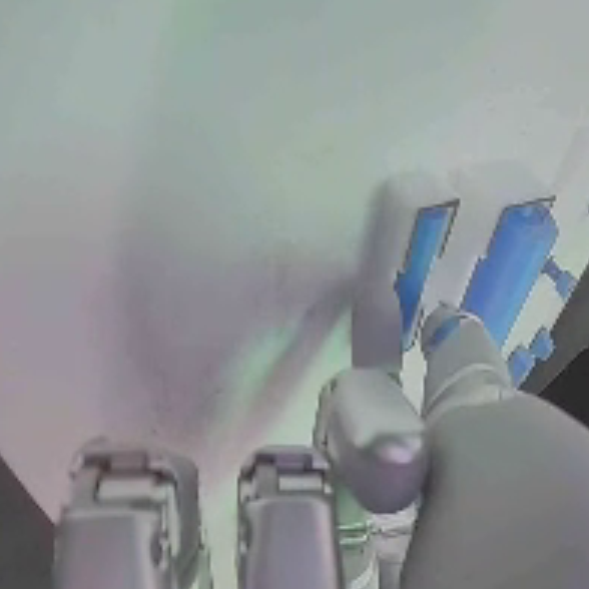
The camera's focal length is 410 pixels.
Report the depth value at the point at 196,187. I need it in centimeters. Answer in JSON.
Answer:
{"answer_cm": 8.8}
Please verify whether the lens is less than 6.6 cm from the point at 347,289. Answer in JSON.
Answer:
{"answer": false}
Compare the depth of the point at 353,326 and the point at 277,265. Which is farther? Answer in JSON.
Answer:
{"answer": "point at 353,326"}
What's the camera depth reading for the point at 187,419, in centimeters? Answer in JSON.
Answer:
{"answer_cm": 12.1}
Depth of the point at 302,193 from the viewer, in centimeters? Answer in JSON.
Answer:
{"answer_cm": 10.4}
